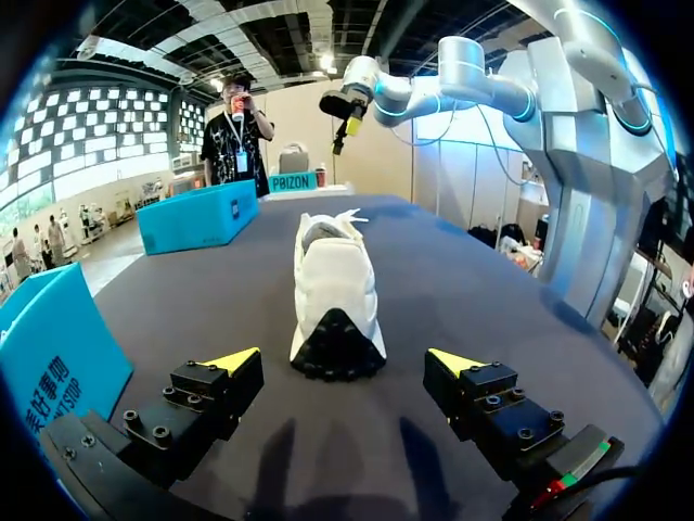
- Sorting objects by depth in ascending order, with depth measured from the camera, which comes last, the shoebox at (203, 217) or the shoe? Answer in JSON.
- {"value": "the shoebox"}
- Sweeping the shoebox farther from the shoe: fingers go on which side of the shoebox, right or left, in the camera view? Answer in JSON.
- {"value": "right"}
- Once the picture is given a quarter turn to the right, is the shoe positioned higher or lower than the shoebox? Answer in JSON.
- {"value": "lower"}
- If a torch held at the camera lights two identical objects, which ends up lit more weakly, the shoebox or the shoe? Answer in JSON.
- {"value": "the shoebox"}
